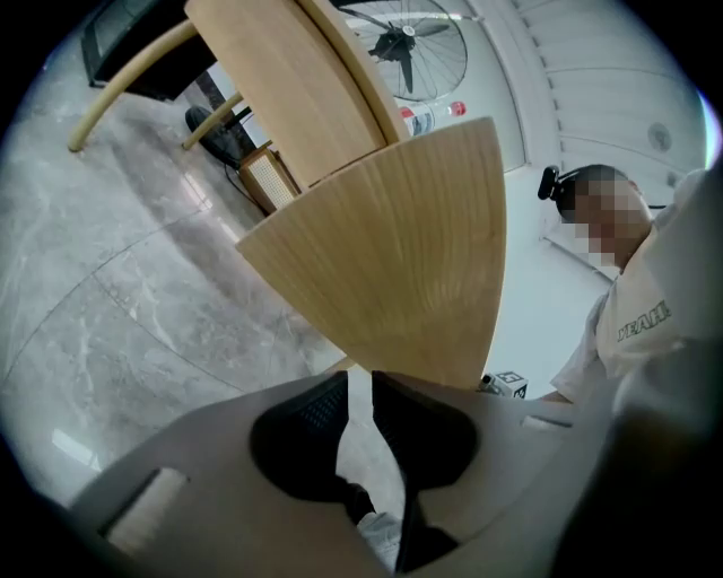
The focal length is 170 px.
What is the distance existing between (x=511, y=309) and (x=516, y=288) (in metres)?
0.295

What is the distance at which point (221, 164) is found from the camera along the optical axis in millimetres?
525

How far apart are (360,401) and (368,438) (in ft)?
0.596

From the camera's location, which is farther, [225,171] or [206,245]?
[225,171]

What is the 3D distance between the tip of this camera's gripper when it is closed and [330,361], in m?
0.647

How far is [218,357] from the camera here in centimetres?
27.4

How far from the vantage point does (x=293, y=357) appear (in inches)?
19.60

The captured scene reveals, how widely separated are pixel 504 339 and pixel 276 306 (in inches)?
72.19

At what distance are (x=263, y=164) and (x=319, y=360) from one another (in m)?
0.908

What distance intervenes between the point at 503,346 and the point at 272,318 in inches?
70.97

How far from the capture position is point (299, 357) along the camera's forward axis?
529 millimetres

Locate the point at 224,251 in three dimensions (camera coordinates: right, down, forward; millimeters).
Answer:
(-415, -119, 426)

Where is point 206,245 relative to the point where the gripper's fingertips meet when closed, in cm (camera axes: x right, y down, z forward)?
(-43.1, -17.6, 25.0)

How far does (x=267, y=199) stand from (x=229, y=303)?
625 mm

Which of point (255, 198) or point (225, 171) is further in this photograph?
point (255, 198)

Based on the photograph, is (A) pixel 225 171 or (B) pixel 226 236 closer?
(B) pixel 226 236

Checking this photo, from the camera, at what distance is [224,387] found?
0.254m

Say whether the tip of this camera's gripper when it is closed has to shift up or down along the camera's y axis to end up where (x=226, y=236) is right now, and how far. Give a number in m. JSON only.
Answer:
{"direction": "up", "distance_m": 0.230}

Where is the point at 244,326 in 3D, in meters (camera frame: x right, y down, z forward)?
(-0.301, 0.094, 0.383)

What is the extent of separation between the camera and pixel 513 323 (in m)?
1.325

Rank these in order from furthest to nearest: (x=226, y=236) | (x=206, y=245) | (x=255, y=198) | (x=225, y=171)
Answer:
1. (x=255, y=198)
2. (x=225, y=171)
3. (x=226, y=236)
4. (x=206, y=245)

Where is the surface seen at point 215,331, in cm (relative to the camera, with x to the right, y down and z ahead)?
(-31.4, 8.8, 29.4)

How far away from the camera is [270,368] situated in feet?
1.287

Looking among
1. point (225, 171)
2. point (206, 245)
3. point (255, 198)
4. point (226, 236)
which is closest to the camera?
point (206, 245)

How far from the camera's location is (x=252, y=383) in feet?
1.046

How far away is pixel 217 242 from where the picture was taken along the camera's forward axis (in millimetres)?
408
